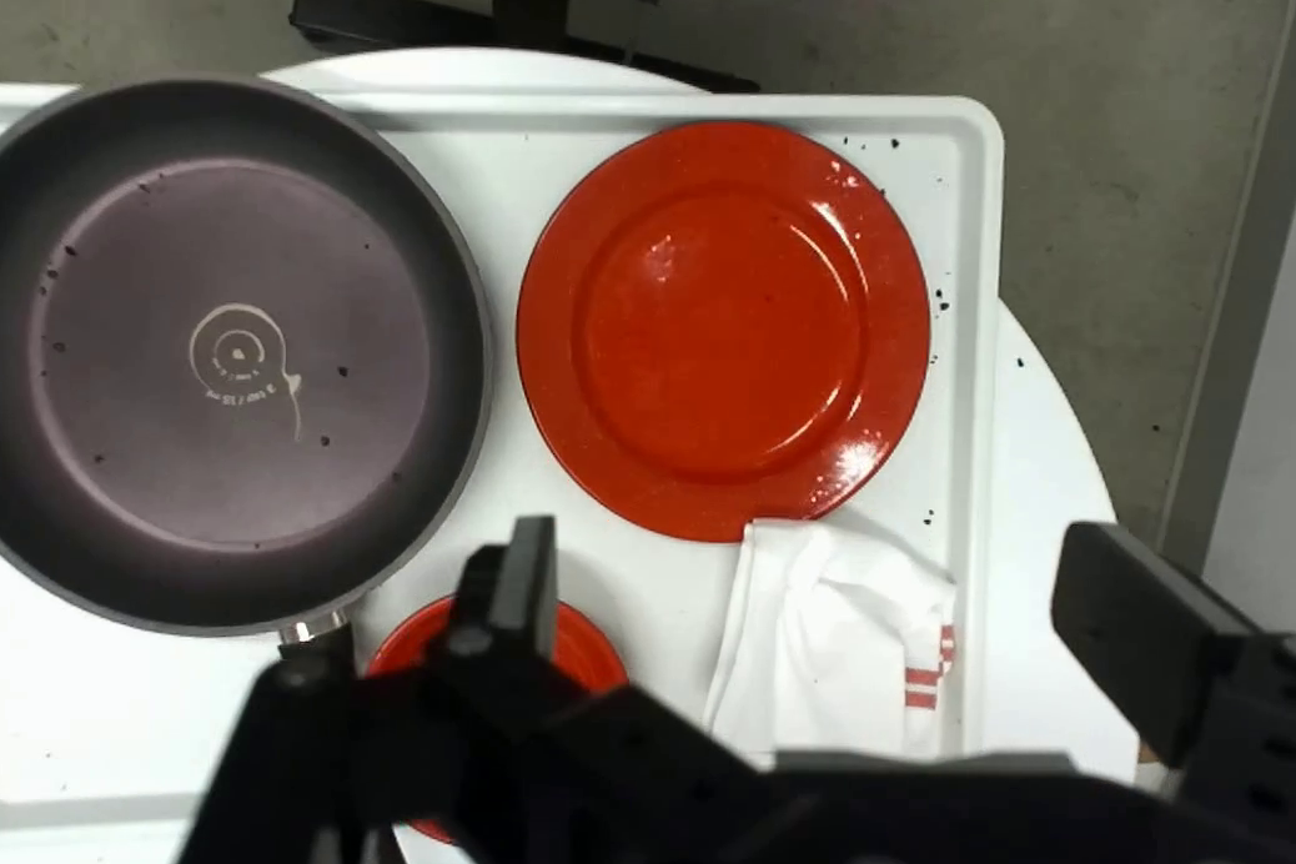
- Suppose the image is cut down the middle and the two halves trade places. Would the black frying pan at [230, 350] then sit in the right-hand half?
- yes
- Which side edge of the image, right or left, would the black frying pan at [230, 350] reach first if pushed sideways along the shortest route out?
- left
